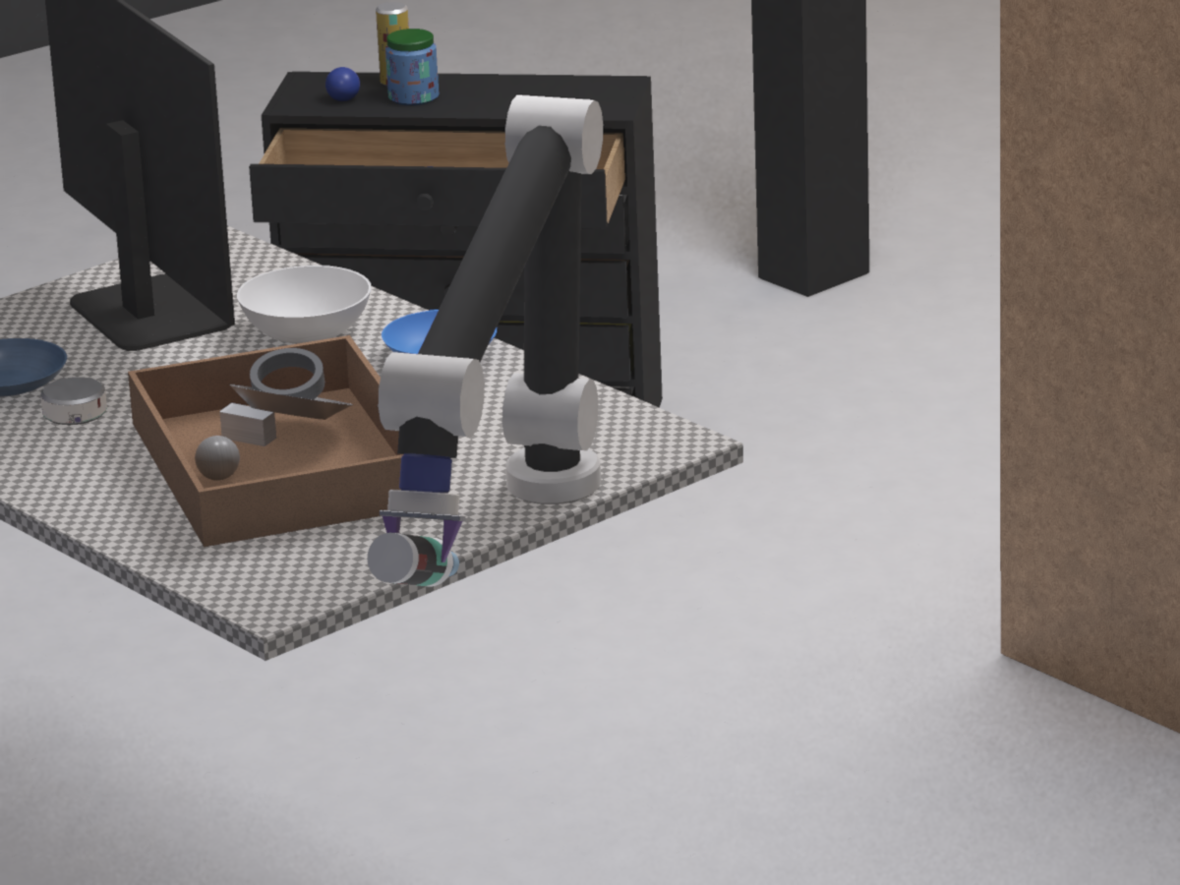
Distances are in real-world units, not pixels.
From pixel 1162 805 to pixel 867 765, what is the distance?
1.416 feet

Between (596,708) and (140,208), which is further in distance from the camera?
(596,708)

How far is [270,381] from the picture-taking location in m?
5.707

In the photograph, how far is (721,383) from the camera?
7.487 m

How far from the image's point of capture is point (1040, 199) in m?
6.155

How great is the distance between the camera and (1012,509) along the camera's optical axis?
21.011 feet

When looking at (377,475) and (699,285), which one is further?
(699,285)

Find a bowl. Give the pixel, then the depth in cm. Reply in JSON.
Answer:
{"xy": [304, 302], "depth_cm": 598.4}

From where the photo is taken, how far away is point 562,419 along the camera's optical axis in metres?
5.359

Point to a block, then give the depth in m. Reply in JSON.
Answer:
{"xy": [248, 425], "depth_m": 5.586}

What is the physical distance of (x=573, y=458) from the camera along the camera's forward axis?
5412 millimetres

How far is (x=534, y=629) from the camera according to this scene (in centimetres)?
666.4

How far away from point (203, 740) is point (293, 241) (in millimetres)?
1112

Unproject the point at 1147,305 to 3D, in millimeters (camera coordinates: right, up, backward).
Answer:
(778, 192, -6057)

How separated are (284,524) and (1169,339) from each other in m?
1.394

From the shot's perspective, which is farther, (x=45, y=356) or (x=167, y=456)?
(x=45, y=356)

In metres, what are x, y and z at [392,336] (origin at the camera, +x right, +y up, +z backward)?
(-0.266, 0.143, -5.850)

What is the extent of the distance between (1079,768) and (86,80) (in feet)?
5.615

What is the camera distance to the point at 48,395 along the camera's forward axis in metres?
5.684
